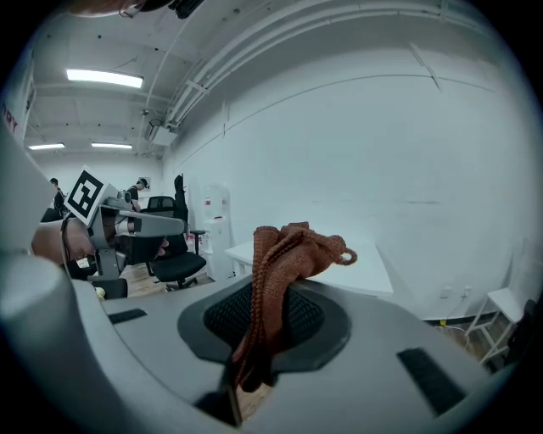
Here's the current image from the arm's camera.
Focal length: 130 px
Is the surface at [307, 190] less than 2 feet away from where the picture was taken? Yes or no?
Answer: no
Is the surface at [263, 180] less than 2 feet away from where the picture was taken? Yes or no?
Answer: no
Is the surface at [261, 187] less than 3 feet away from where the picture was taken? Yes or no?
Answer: no
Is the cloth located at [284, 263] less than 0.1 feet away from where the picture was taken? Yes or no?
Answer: no
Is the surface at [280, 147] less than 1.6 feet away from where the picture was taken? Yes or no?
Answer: no
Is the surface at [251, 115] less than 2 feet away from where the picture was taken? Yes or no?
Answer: no
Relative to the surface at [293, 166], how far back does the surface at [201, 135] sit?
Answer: The surface at [201, 135] is 3.3 feet farther back.
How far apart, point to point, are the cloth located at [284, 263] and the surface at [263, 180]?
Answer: About 4.3 feet apart.
